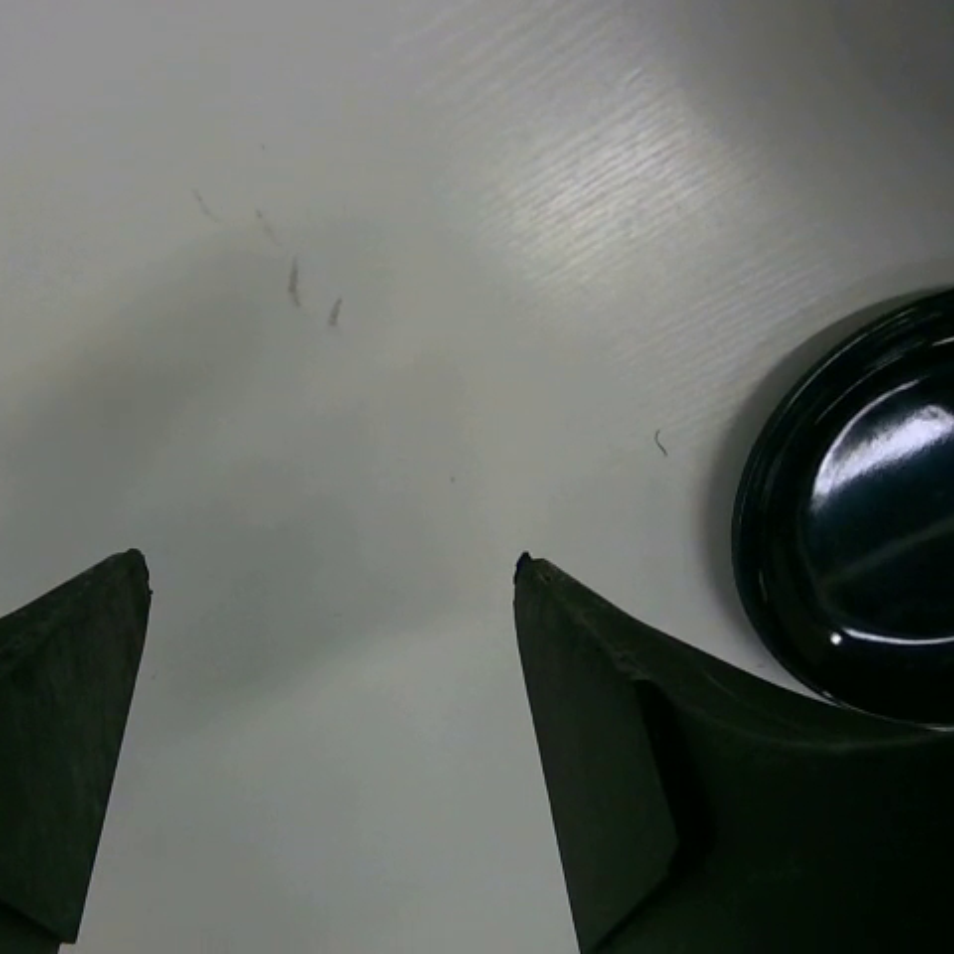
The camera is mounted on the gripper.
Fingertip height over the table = 5.1in.
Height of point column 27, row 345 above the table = 0.0in.
